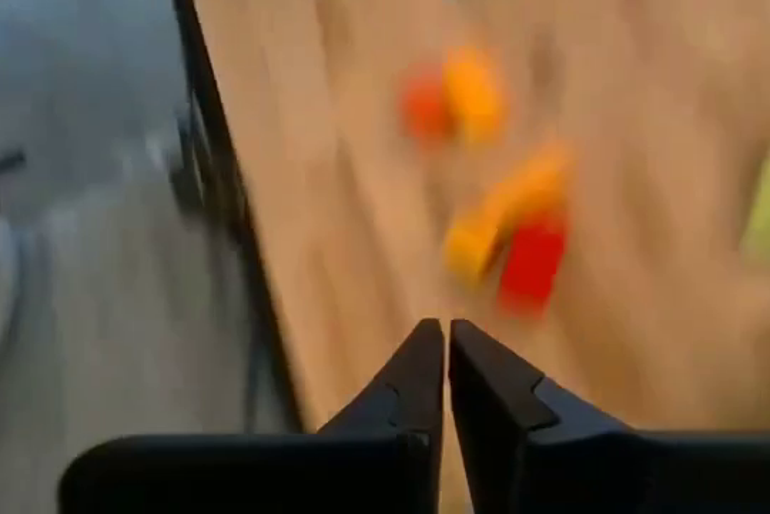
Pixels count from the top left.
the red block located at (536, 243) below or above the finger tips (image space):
above
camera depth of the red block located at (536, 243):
0.270m
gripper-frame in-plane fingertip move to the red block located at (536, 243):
right: 0.066m, then down: 0.031m
